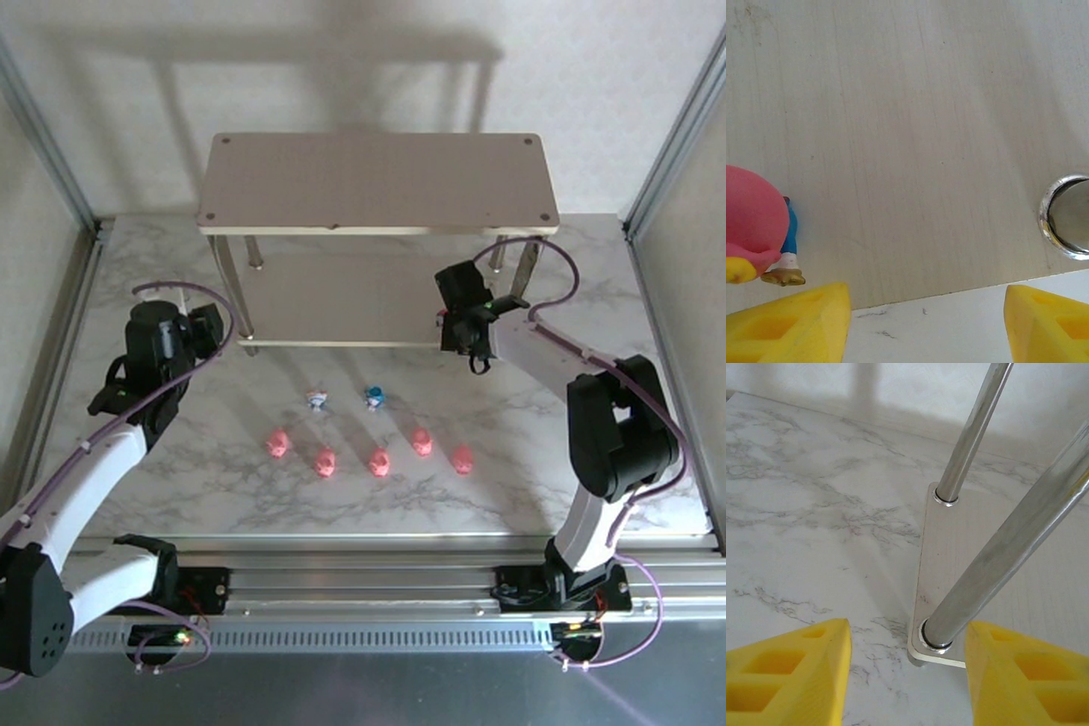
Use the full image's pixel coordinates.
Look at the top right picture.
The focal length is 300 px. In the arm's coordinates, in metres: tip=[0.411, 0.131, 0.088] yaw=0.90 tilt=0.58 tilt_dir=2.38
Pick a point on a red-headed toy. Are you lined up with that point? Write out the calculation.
Red-headed toy: pixel (733, 227)
Where the gripper would land: (926, 292)
Gap right in the picture ≈ -0.044 m
Gap up in the picture ≈ 0.022 m
Picture right, in the arm's axes = (cos(yaw), sin(yaw)) = (cos(0.90), sin(0.90)) = (0.622, 0.783)
Picture up, in the arm's axes = (-sin(yaw), cos(yaw)) = (-0.783, 0.622)
Move = gap right × picture right + gap up × picture up = -0.044 × (0.622, 0.783) + 0.022 × (-0.783, 0.622) = (-0.045, -0.021) m
Target = tip + move = (0.411, 0.131) + (-0.045, -0.021) = (0.366, 0.110) m
Length of the move = √((-0.045)² + (-0.021)²) = 0.050 m
Lined up (within 0.02 m)? 0.050 ≥ 0.02, so no
